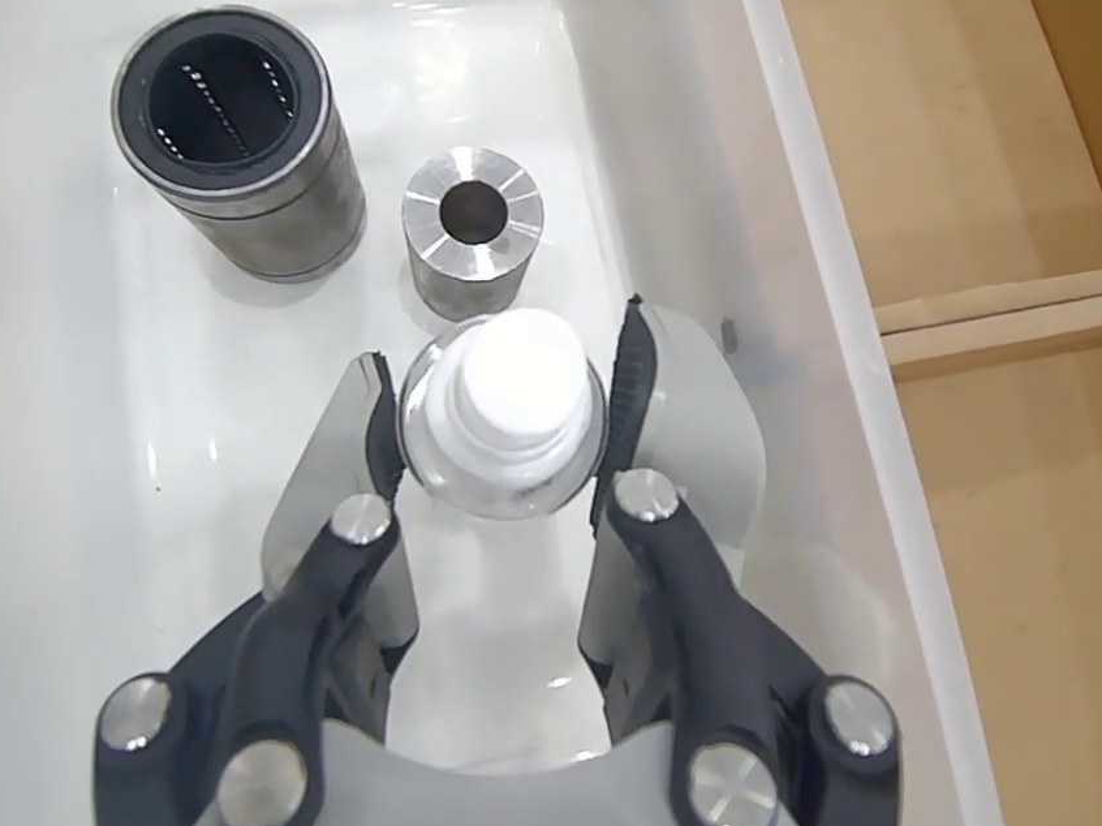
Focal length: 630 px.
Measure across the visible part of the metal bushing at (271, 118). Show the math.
Physical size: about 4.8 cm
Opposite edges: (183, 212), (323, 64)
Size in the image = sqrt((323 - 183)^2 + (212 - 64)^2) = 204 px
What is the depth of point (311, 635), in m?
0.07
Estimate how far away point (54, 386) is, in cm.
18.9
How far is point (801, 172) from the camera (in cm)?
12.7
